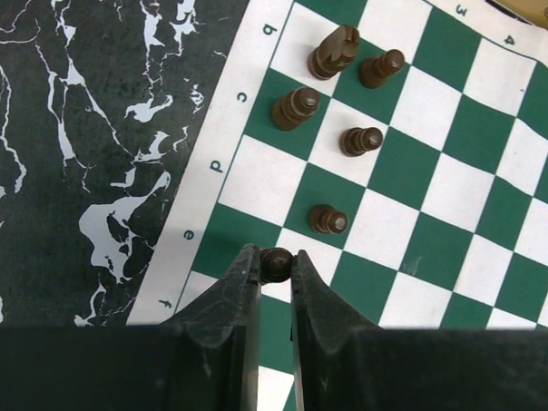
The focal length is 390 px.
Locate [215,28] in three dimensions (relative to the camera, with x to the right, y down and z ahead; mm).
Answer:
(-29, -88, 196)

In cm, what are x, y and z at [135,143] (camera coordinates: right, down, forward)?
(-6.7, -3.0, 19.1)

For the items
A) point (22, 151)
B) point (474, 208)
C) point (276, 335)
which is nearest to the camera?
point (22, 151)

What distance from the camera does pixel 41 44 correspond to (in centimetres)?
18.0

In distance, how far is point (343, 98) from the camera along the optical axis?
211 mm

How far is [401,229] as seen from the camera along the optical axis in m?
0.223

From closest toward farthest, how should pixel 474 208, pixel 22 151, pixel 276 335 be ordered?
pixel 22 151
pixel 276 335
pixel 474 208

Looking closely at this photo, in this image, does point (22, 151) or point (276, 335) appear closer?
point (22, 151)

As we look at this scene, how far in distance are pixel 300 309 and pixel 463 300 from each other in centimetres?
18.6

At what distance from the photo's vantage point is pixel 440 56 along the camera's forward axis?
0.223 meters

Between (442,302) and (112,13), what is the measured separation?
0.235 meters

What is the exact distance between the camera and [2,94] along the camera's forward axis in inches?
7.00

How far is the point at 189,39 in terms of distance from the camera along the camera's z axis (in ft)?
0.636

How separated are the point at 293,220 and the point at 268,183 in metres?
0.024

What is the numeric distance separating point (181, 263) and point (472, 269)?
0.172 metres

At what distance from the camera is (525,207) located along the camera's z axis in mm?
241

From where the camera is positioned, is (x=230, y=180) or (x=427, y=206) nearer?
(x=230, y=180)

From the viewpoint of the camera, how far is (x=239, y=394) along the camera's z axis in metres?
0.069

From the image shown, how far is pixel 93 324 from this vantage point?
19.1cm

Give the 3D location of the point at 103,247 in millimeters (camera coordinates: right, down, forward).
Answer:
(-82, 20, 190)

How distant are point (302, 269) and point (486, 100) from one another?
0.183m

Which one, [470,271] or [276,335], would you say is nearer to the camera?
[276,335]

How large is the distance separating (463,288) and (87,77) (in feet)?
0.772
